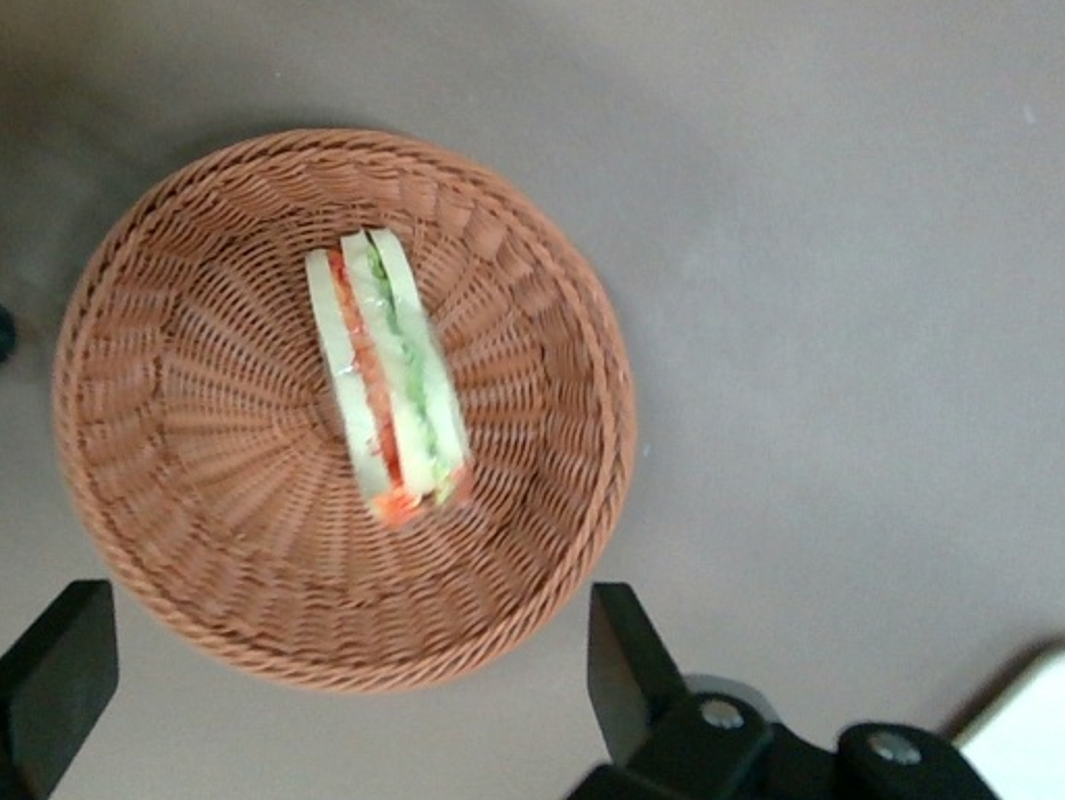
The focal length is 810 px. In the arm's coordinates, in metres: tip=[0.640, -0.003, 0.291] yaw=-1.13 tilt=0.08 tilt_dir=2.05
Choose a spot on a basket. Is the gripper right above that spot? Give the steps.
Basket: at (208, 514)
Spot straight below the gripper: (425, 380)
Offset right in the image ≈ -0.134 m
Offset up in the image ≈ -0.101 m
Image right, in the arm's axes = (cos(yaw), sin(yaw)) = (cos(-1.13), sin(-1.13)) = (0.427, -0.904)
Image up, in the arm's axes = (-sin(yaw), cos(yaw)) = (0.904, 0.427)
Move = offset right × image right + offset up × image up = -0.134 × (0.427, -0.904) + (-0.101) × (0.904, 0.427) = (-0.149, 0.078) m
Target = tip + move = (0.640, -0.003) + (-0.149, 0.078) = (0.491, 0.075) m
Length of the move = √((-0.149)² + 0.078²) = 0.168 m
Lined up (within 0.02 m)? 0.168 ≥ 0.02, so no
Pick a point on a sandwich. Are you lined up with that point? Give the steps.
Sandwich: at (389, 375)
Spot straight below the gripper: (425, 380)
Offset right in the image ≈ -0.016 m
Offset up in the image ≈ 0.002 m
Image right, in the arm's axes = (cos(yaw), sin(yaw)) = (cos(-1.13), sin(-1.13)) = (0.427, -0.904)
Image up, in the arm's axes = (-sin(yaw), cos(yaw)) = (0.904, 0.427)
Move = offset right × image right + offset up × image up = -0.016 × (0.427, -0.904) + 0.002 × (0.904, 0.427) = (-0.005, 0.015) m
Target = tip + move = (0.640, -0.003) + (-0.005, 0.015) = (0.635, 0.012) m
Length of the move = √((-0.005)² + 0.015²) = 0.016 m
Lined up (within 0.02 m)? 0.016 < 0.02, so yes
